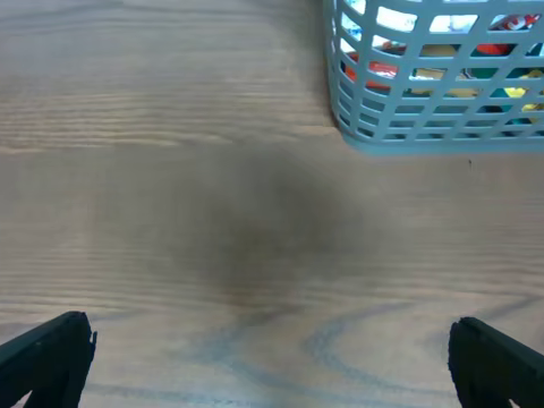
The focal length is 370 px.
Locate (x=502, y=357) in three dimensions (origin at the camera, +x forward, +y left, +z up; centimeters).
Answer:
(7.3, -4.6, -3.1)

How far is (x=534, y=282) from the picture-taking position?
1.113ft

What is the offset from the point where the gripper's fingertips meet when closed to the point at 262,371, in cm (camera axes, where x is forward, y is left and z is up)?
(22.2, 0.7, -11.1)

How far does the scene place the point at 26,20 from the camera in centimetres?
51.2

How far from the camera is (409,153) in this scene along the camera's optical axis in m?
0.401

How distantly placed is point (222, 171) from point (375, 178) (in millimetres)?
163

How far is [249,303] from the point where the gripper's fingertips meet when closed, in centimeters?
25.4

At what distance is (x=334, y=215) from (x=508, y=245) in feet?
0.555

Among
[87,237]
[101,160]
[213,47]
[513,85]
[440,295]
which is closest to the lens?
[513,85]

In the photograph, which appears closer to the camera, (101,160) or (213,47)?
(101,160)

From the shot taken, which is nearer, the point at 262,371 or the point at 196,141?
the point at 262,371

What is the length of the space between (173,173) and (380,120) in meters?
0.220

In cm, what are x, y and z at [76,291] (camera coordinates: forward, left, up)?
(35.1, 18.8, -8.4)

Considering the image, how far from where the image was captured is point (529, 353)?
72 mm

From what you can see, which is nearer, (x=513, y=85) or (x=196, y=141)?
(x=513, y=85)

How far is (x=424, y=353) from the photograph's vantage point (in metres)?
0.319

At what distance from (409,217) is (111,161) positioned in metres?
0.326

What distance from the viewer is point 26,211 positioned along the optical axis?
388 millimetres

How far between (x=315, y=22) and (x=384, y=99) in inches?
9.56

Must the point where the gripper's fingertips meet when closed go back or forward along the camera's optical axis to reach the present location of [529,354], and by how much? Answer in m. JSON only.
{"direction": "back", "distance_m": 0.024}

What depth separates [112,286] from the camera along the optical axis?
0.352 meters

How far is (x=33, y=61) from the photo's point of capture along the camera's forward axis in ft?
1.569

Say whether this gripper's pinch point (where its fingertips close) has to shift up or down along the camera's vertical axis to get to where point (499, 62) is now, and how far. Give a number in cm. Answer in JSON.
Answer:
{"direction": "up", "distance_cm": 13.4}

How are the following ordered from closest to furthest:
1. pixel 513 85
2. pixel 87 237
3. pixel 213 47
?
pixel 513 85 → pixel 87 237 → pixel 213 47

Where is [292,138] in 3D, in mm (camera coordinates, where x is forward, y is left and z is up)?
(414, -23, 73)

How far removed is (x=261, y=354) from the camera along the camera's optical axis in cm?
32.3

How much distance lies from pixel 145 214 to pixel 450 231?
1.013 ft
